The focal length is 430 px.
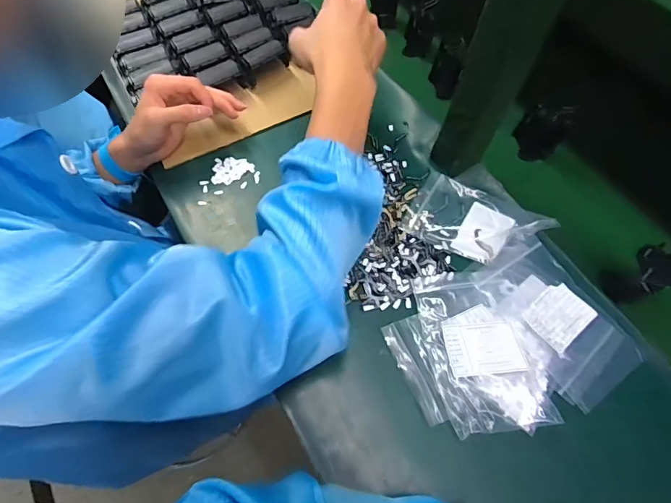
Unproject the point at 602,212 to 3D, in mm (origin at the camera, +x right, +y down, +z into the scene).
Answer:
(324, -49, 541)

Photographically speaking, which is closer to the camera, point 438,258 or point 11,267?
point 11,267

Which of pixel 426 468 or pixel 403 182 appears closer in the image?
pixel 426 468

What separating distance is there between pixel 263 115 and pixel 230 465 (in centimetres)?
82.6

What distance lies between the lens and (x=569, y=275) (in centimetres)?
46.4

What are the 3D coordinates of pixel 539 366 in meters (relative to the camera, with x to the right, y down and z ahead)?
(0.193, 0.108, 0.424)

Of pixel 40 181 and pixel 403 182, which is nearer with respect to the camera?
pixel 40 181

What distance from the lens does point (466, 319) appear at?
0.440m

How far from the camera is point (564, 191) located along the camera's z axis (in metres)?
0.558

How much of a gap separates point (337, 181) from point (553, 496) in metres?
0.329

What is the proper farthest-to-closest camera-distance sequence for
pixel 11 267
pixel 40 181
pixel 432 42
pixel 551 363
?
pixel 432 42 → pixel 551 363 → pixel 40 181 → pixel 11 267

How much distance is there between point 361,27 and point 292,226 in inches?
8.49

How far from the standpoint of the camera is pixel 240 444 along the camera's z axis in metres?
1.015

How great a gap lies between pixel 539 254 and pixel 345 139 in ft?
0.830

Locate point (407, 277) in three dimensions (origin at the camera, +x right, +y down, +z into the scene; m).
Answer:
(0.076, 0.027, 0.464)

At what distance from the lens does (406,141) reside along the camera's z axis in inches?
21.64

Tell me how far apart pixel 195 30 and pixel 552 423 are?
0.653 m

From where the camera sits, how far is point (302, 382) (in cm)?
41.7

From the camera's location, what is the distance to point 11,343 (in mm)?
219

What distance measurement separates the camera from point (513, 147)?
0.582m

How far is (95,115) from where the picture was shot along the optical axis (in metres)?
0.799

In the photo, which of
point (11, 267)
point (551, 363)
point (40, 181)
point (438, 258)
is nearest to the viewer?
point (11, 267)

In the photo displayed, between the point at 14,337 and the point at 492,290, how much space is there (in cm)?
41.1
